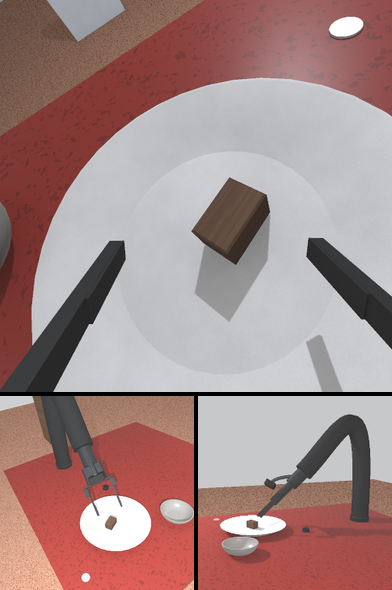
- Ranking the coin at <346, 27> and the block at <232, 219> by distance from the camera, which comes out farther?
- the coin
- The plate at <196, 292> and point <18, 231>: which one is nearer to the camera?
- the plate at <196, 292>
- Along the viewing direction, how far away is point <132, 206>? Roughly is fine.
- 21 centimeters
